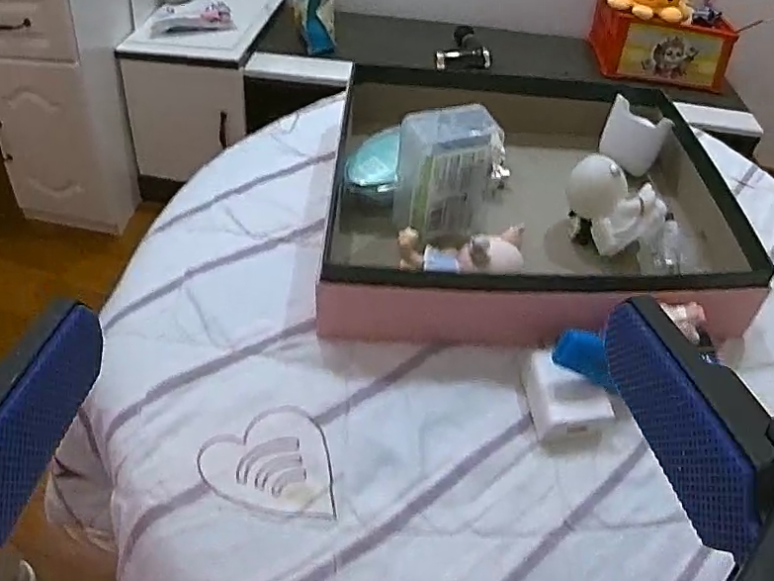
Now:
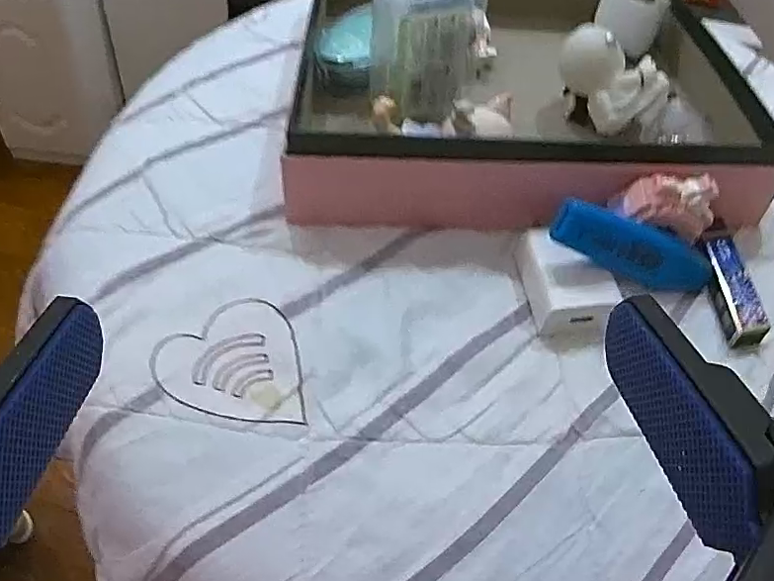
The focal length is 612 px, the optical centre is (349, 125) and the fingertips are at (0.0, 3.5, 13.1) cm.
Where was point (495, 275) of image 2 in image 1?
[502, 389]
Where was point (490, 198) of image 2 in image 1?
[500, 322]
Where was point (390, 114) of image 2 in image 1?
[413, 244]
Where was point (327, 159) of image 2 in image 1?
[356, 287]
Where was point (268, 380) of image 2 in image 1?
[302, 480]
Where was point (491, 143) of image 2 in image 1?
[503, 277]
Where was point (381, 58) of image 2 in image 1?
[405, 187]
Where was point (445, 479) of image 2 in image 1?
[455, 565]
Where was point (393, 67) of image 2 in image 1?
[417, 195]
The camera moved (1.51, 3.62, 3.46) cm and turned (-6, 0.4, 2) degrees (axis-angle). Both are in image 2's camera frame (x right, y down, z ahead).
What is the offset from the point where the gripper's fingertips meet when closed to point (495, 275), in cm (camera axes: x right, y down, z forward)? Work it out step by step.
Match in image 1: (502, 389)
Lens distortion: too large to triangulate
Depth by eye: about 28.7 cm
Right of the camera: about 7.2 cm
Down from the camera: about 7.3 cm
Offset = (right, down, depth) - fingertips = (7.2, 7.3, 28.7) - (0.0, 3.5, 13.1) = (7.2, 3.8, 15.6) cm
Between the fingers? no
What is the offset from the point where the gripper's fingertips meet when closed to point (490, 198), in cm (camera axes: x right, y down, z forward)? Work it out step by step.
Match in image 1: (500, 322)
Lens distortion: too large to triangulate
Depth by eye: about 29.9 cm
Right of the camera: about 7.1 cm
Down from the camera: about 3.7 cm
Offset = (right, down, depth) - fingertips = (7.1, 3.7, 29.9) - (0.0, 3.5, 13.1) = (7.1, 0.2, 16.8) cm
Between the fingers? no
